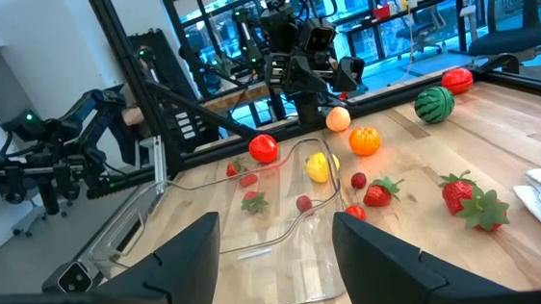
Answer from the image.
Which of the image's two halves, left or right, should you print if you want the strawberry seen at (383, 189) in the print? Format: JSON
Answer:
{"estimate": "right"}
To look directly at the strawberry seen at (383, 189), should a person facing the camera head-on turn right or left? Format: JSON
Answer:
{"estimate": "left"}
